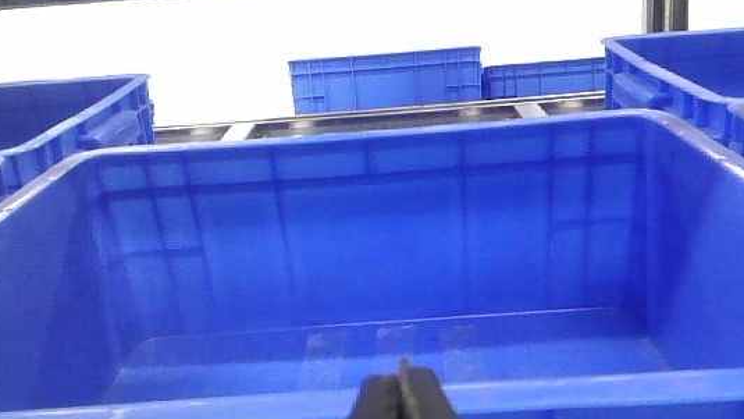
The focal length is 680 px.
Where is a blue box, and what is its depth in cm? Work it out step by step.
Position in the image: (429, 77)
Endpoints: (292, 87), (479, 73)
Span in pixels = √((479 - 292)² + (87 - 73)²) = 188 px
Actual span ≈ 42.8 cm
Distance from the camera = focal length × actual span / span in pixels = 680 × 42.8 / 188 = 154.8 cm
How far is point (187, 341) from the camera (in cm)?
55.4
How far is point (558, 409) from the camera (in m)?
0.212
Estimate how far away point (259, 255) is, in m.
0.533
